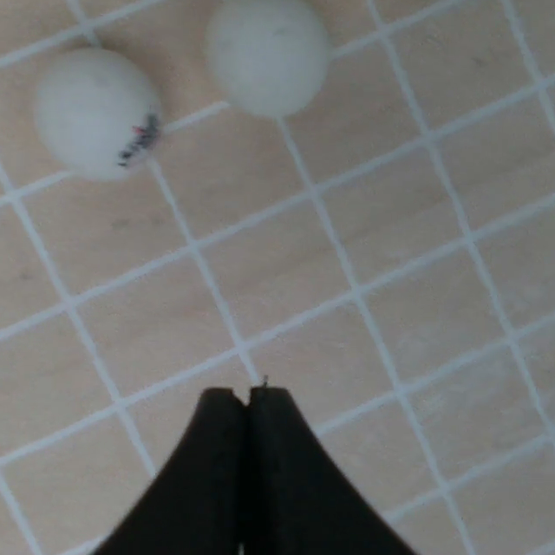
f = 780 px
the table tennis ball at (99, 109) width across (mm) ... 37
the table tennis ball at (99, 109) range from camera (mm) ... 226
